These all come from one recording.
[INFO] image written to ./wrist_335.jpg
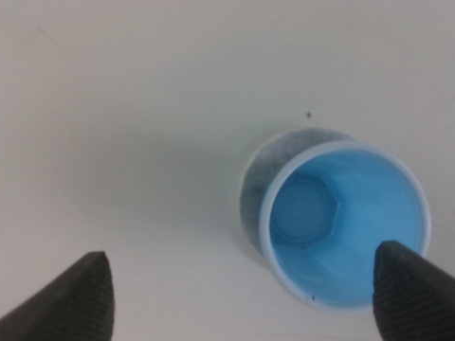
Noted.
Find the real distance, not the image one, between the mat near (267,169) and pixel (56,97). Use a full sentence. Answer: The Euclidean distance from the mat near (267,169) to pixel (56,97) measures 131 millimeters.
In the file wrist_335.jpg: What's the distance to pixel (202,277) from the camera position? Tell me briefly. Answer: The image puts pixel (202,277) at a depth of 255 millimeters.
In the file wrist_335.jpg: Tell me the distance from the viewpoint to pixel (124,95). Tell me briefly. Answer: In camera coordinates, pixel (124,95) has a depth of 258 millimeters.
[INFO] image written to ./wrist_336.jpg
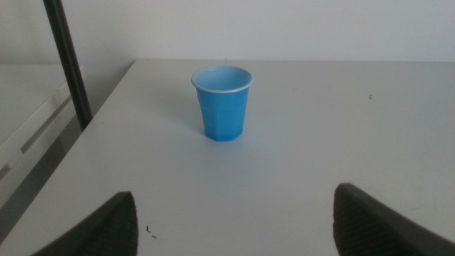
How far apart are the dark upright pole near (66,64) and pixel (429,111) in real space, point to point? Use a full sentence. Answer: In the real scene, the dark upright pole near (66,64) and pixel (429,111) are separated by 503 millimeters, point to point.
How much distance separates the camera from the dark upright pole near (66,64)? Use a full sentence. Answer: The dark upright pole near (66,64) appears at a camera distance of 412 millimeters.
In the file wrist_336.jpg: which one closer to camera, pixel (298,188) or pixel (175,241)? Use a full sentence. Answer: Of the two, pixel (298,188) and pixel (175,241), the one nearest the camera is pixel (175,241).
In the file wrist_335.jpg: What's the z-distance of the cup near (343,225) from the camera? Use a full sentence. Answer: Measured from the camera, the cup near (343,225) is 257 millimeters away.
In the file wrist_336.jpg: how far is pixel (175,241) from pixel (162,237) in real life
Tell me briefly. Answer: distance from pixel (162,237) to pixel (175,241) is roughly 13 millimeters
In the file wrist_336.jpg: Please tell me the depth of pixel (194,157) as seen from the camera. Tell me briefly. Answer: The range from the camera to pixel (194,157) is 387 millimeters.
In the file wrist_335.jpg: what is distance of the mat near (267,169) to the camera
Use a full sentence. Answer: The distance between the camera and the mat near (267,169) comes out to 263 millimeters.
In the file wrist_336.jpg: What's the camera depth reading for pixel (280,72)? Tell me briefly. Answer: The camera sees pixel (280,72) at a depth of 595 millimeters.
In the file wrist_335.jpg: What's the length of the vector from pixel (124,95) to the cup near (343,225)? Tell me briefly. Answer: Pixel (124,95) and the cup near (343,225) are 152 millimeters apart.
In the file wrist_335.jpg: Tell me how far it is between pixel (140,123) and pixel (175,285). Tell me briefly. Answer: As the crow flies, pixel (140,123) to pixel (175,285) is 98 millimeters.
